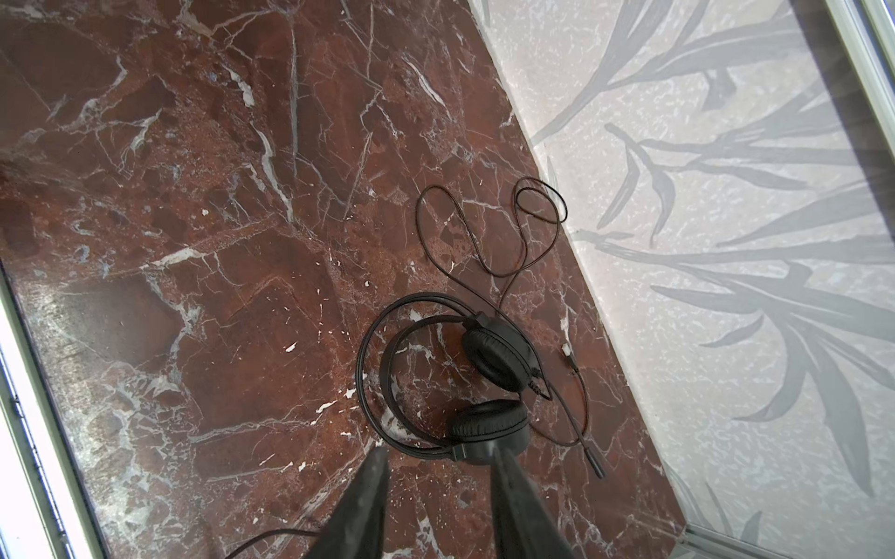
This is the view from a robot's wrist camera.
Depth-wise, along the approach, the earcup near <489, 420> lies in front of the fingers by 19cm.
The off-center distance of the earcup near <489, 420> from the gripper centerline is 6cm right.
